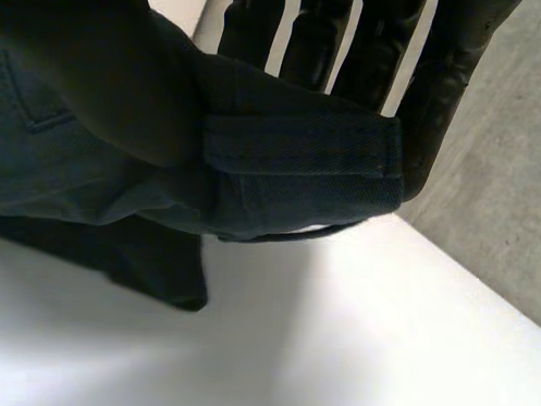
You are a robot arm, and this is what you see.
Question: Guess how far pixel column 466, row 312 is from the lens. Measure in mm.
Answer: 428 mm

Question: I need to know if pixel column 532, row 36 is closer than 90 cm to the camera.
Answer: yep

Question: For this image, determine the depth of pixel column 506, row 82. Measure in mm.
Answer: 503 mm

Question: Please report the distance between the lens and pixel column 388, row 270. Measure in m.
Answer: 0.432 m

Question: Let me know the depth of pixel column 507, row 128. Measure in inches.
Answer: 19.9 in

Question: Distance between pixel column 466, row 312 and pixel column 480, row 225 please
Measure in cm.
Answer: 14.4 cm

